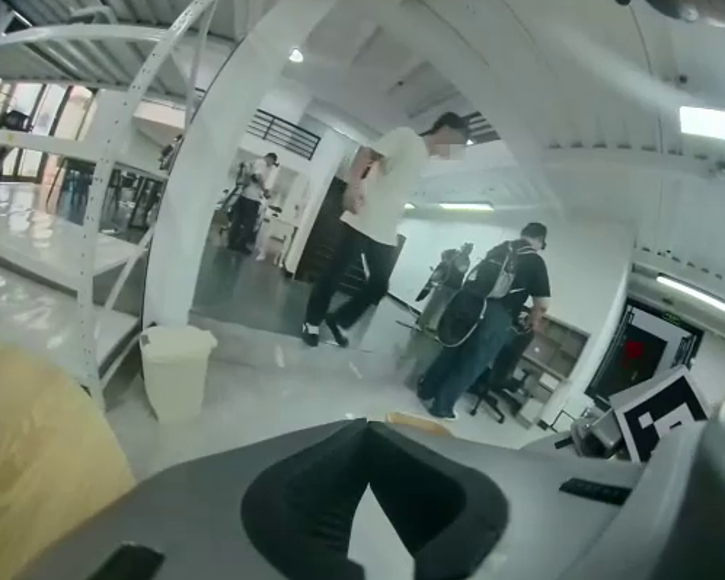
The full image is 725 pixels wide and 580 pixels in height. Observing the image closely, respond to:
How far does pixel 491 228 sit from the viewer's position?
11.830ft

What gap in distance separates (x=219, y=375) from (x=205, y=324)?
0.33m

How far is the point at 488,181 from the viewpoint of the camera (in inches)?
110.89

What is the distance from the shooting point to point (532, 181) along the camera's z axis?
237.0cm

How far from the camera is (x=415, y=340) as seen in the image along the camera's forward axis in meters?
2.75

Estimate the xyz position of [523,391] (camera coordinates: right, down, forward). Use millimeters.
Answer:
(1952, 1213, 2121)

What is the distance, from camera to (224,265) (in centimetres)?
245.7

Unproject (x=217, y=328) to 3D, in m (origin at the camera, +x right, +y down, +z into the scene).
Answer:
(-0.937, 0.238, 1.268)

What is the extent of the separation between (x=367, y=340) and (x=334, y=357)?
46.6cm

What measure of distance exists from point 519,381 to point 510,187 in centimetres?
282.1

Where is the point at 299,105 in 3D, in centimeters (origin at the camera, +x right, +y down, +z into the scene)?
(-198.2, -569.2, 560.9)

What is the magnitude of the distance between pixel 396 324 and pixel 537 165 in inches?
106.31

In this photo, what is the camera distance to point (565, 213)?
2301 mm

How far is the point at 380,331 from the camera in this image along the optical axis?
2513mm

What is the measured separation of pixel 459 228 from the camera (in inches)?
167.65

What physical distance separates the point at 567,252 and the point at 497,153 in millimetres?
1668

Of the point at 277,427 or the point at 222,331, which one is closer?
the point at 277,427

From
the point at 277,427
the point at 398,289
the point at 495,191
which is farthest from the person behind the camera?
the point at 398,289

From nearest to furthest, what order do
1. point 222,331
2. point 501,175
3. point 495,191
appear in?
point 222,331, point 501,175, point 495,191

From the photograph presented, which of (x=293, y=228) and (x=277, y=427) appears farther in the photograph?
(x=293, y=228)

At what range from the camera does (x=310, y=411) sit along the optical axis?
1.26 m

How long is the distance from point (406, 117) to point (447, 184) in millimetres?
4671

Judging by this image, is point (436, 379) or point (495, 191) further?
point (495, 191)
